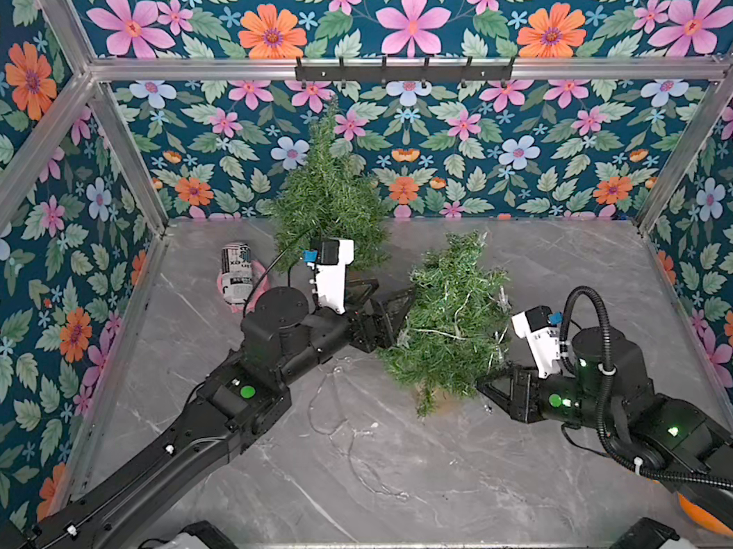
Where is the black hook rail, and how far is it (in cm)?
(426, 72), 93.3 cm
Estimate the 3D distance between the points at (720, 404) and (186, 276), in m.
1.13
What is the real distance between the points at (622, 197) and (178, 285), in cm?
105.0
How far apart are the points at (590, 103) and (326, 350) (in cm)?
77.9
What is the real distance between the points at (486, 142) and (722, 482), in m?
0.79
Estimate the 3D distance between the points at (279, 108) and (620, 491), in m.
0.94
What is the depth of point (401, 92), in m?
1.01
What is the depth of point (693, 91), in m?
1.00
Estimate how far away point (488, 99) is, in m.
1.02
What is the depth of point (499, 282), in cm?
70.0
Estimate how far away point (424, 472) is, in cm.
86.6
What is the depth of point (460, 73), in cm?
93.5
